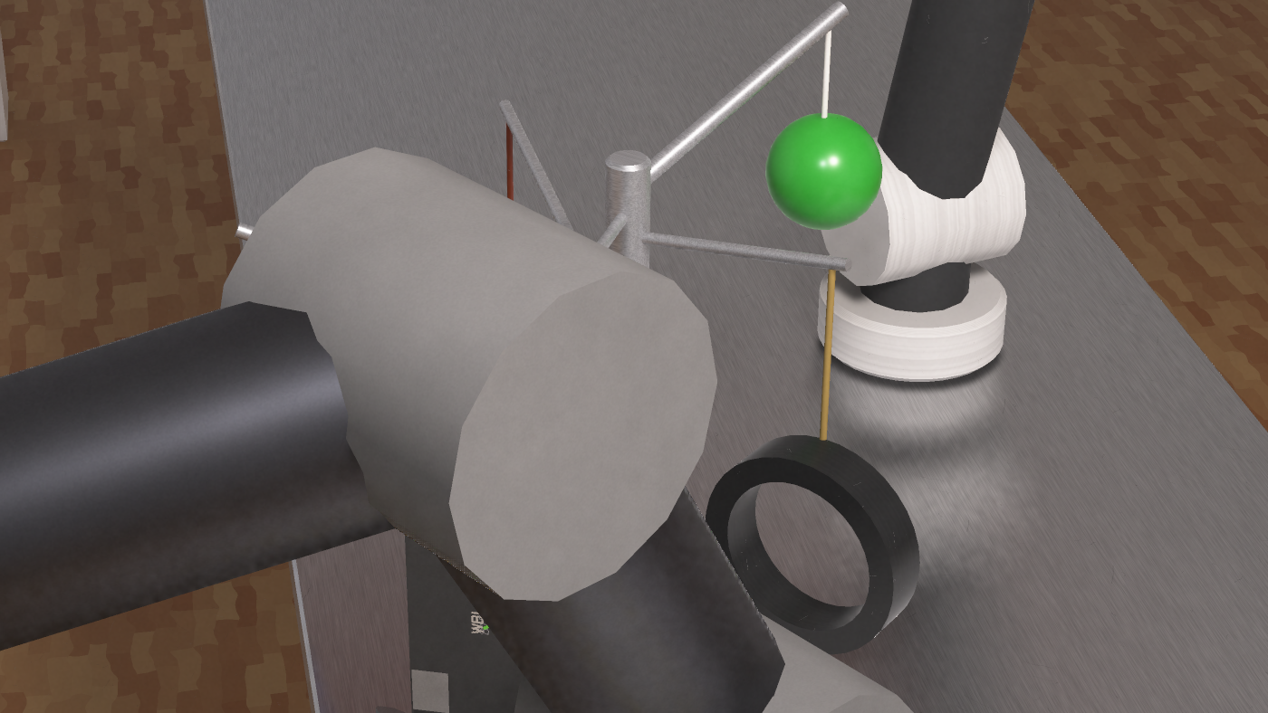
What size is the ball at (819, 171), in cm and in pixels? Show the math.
True span ≈ 5.6 cm
Edge pixels: (765, 171), (881, 171)
Apparent span = 881 - 765 = 116 px
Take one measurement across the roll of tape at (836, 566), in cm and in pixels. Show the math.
True span ≈ 10.0 cm
Edge pixels: (763, 444), (877, 634)
Apparent span = √((877 - 763)² + (634 - 444)²) = 222 px
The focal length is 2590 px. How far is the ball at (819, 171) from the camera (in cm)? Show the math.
Distance = focal length × true span / apparent span = 2590 × 5.6 / 116 = 125.0 cm
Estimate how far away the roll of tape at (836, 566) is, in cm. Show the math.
Distance = focal length × true span / apparent span = 2590 × 10.0 / 222 = 116.7 cm
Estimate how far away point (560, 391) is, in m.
0.673
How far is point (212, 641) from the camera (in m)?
2.411
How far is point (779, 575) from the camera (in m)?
1.225
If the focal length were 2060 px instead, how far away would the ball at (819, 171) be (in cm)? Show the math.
Distance = focal length × true span / apparent span = 2060 × 5.6 / 116 = 99.4 cm
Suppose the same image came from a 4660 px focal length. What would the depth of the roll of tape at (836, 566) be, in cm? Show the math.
Distance = focal length × true span / apparent span = 4660 × 10.0 / 222 = 209.9 cm
